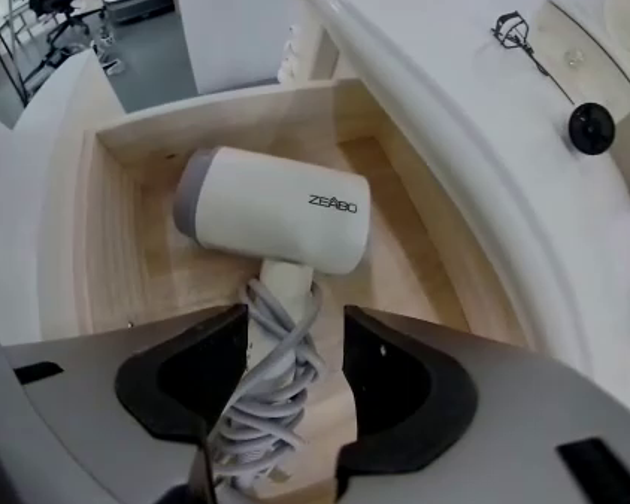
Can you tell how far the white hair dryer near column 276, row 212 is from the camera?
~4.8 inches
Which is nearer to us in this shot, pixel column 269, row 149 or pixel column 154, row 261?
pixel column 154, row 261
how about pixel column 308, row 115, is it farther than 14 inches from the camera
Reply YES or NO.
NO
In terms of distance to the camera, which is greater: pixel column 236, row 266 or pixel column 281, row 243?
pixel column 236, row 266
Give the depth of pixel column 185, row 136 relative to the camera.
~5.1 inches
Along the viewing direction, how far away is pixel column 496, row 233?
~3.1 inches
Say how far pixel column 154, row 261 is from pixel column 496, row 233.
~8.1 inches
